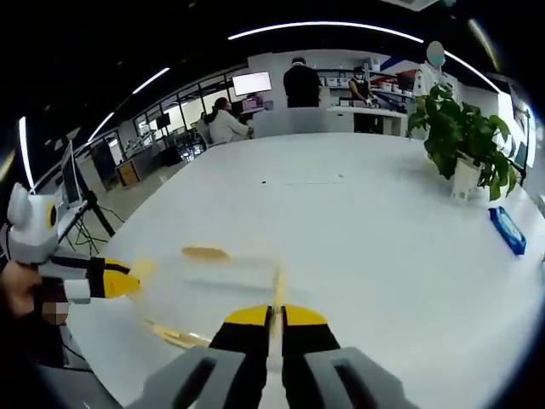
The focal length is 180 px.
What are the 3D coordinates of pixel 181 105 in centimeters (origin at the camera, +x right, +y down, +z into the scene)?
(-286.4, -350.1, 422.9)

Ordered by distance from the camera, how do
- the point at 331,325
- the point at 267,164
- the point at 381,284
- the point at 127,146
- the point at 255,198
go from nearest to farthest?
the point at 331,325
the point at 381,284
the point at 255,198
the point at 267,164
the point at 127,146

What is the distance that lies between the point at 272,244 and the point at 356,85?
416.1 cm

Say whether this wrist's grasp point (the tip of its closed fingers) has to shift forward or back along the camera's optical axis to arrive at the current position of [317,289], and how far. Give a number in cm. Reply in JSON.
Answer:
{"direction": "forward", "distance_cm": 8.9}

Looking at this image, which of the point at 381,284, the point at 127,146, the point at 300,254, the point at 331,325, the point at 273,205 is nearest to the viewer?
the point at 331,325

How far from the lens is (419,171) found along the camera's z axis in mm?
425

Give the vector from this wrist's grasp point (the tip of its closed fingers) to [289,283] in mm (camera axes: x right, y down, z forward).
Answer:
(9, 34, 105)

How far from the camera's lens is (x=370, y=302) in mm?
183

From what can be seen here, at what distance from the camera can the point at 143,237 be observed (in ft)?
1.249

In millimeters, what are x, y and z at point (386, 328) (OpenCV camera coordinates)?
(132, 130, 150)

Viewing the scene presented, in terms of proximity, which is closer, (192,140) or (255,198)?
(255,198)

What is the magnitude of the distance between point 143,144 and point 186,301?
17.304 feet

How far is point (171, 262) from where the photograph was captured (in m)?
0.294

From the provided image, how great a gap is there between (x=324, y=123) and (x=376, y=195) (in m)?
0.716

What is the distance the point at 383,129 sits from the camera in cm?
257.1

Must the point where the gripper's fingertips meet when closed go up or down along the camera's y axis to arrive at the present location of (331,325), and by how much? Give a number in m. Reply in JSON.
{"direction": "down", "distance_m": 0.070}

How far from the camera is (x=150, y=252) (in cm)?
32.6

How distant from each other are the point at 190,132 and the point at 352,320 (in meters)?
5.235

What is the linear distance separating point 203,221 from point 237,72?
534.3cm

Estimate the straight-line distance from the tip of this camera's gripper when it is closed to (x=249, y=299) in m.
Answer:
0.116

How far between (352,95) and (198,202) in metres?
4.027

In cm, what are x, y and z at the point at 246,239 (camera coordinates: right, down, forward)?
(-4.9, 3.9, 31.5)

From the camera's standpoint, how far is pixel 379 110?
2.347 meters

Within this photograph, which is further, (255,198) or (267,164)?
(267,164)

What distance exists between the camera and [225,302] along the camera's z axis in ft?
0.725

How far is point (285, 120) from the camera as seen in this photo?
913 millimetres

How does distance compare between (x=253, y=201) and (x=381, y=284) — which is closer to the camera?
(x=381, y=284)
